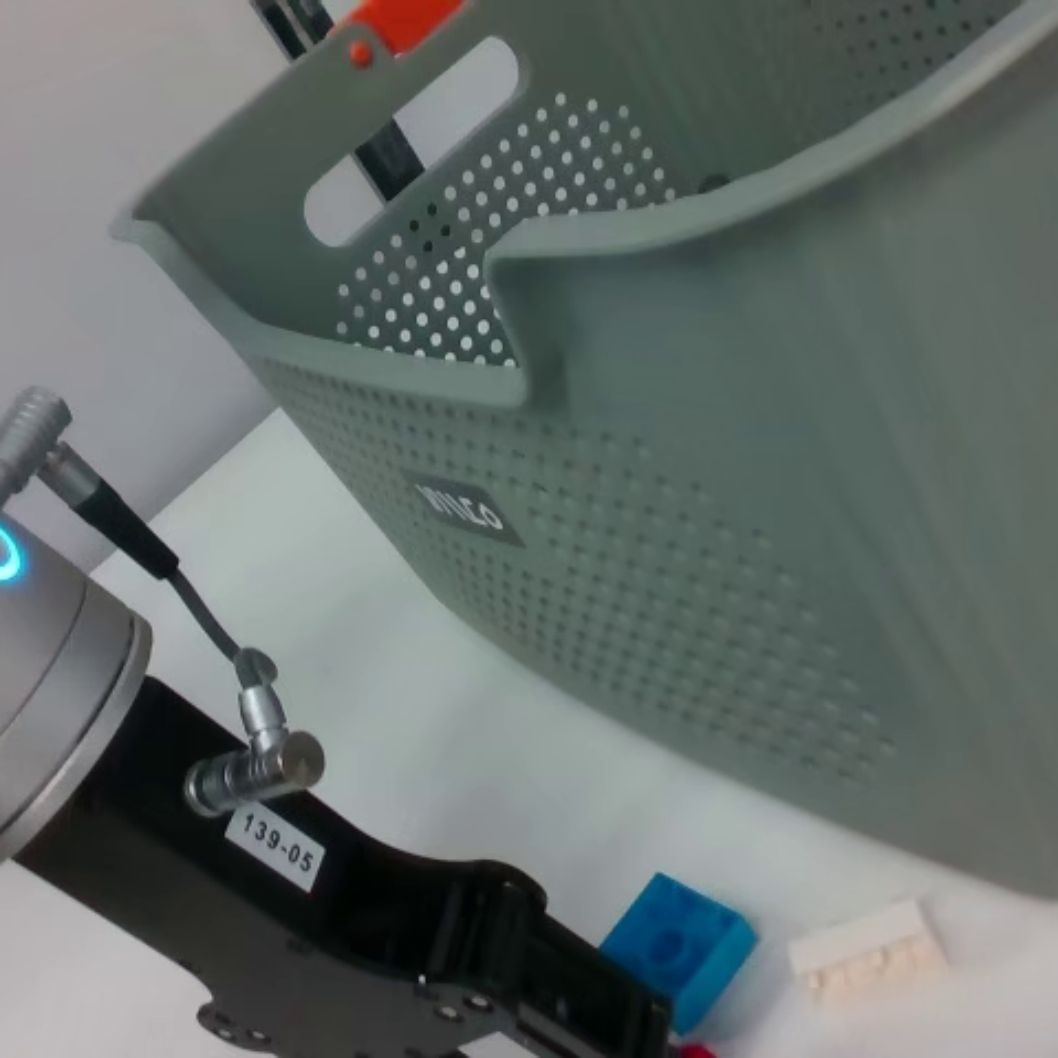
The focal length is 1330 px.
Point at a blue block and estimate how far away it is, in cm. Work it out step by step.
Pixel: (679, 942)
Opposite edges: (626, 911), (726, 987)
Span in the image = sqrt((726 - 626)^2 + (987 - 911)^2) = 126 px
Physical span ≈ 3.3 cm
Distance = focal length * physical span / span in the image = 1330 * 3.3 / 126 = 34.8 cm
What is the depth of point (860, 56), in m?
0.493
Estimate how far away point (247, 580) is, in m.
0.644
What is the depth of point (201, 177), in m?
0.471
